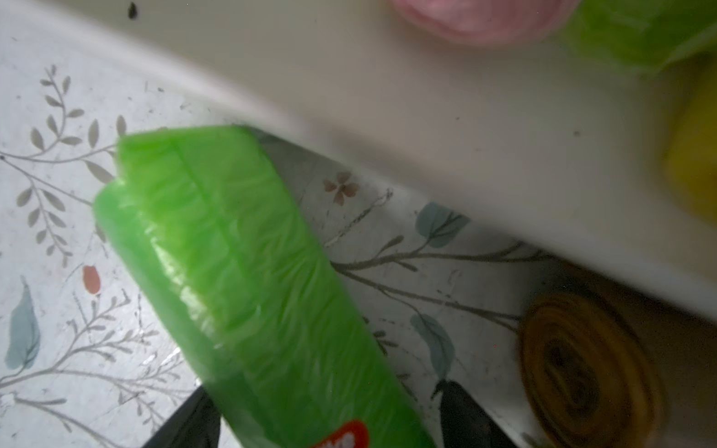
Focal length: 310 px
* **the brown roll at pixel x=587, y=383 camera distance:** 8.6 cm.
* **the point at x=28, y=72 z-depth:** 9.3 cm.
* **the point at x=361, y=11 range from camera:** 9.7 cm.
* **the point at x=548, y=142 depth estimate:** 10.4 cm.
